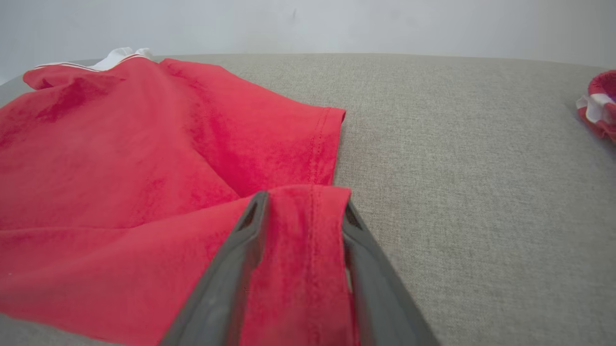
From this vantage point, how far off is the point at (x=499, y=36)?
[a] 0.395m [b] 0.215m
a
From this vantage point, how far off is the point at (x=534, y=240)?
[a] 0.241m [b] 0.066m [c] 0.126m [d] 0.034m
c
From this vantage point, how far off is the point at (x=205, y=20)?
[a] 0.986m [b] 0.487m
b
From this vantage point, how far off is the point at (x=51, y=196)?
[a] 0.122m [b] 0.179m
b
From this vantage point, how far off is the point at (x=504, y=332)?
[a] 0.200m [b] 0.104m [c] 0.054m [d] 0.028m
b
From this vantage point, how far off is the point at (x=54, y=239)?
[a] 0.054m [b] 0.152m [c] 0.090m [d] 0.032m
b
